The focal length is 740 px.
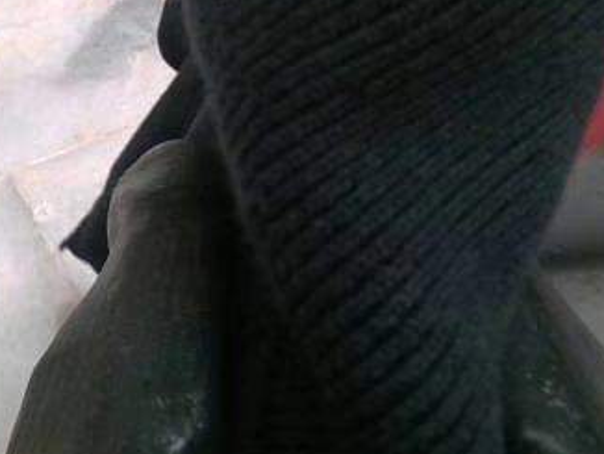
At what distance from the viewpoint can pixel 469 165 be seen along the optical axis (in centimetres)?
5.7

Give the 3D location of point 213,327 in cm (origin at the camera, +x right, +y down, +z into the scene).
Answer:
(-0.7, 0.8, 6.3)

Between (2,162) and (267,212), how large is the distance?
810 mm

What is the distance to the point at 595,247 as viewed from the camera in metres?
0.340

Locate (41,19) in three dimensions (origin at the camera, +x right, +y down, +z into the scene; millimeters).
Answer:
(-320, -255, 883)

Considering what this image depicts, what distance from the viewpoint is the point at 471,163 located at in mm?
57

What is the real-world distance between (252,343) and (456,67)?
0.027 metres

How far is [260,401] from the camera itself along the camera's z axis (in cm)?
6.1

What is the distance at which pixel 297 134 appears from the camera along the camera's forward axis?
0.184 feet

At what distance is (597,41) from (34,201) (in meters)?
0.795

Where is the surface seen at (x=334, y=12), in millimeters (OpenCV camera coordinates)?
(2, -16, 55)

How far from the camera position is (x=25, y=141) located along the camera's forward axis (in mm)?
813

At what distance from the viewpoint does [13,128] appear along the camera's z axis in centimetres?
81.5

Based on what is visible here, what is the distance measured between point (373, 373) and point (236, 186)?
0.018m

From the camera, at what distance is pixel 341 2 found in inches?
2.14

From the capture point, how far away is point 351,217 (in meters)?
0.055
